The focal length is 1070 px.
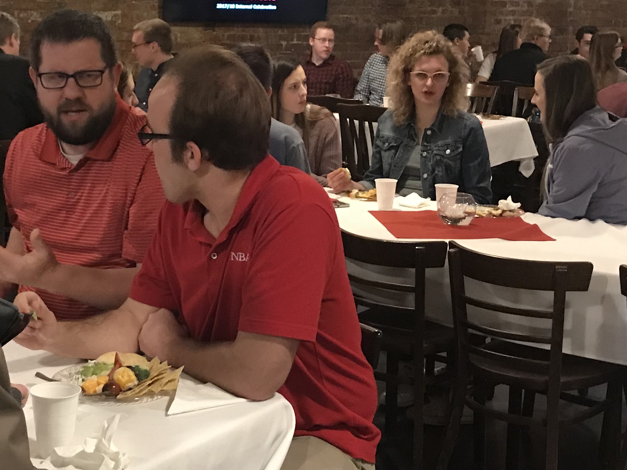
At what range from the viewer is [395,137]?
16.5 ft

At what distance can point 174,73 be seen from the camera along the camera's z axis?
7.33 feet

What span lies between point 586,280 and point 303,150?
161cm

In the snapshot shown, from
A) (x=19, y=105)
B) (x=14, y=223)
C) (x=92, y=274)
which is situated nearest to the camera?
(x=92, y=274)

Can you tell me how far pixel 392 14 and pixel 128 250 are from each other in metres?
10.2

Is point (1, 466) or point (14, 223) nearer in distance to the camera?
point (1, 466)

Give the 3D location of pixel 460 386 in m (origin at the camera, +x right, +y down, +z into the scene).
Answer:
(0.47, 0.49, 3.59)

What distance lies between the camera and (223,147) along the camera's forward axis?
86.7 inches

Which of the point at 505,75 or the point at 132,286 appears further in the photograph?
the point at 505,75

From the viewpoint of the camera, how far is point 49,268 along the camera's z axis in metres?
2.58

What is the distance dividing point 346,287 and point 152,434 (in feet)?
2.18

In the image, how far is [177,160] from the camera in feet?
7.29

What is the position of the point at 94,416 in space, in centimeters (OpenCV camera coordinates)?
(-41, 34, 198)

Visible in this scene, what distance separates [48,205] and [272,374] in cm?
112

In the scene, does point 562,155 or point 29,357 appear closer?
point 29,357

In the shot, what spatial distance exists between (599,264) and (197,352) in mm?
1791

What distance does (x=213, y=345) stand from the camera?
2.22 meters

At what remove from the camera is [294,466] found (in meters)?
2.31

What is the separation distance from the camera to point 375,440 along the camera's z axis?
8.13 feet

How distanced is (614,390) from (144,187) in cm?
189

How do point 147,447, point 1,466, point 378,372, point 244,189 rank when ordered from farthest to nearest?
point 378,372, point 244,189, point 147,447, point 1,466

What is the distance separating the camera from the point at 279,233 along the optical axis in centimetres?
219

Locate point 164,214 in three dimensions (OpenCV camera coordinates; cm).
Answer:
(-35, -5, 246)
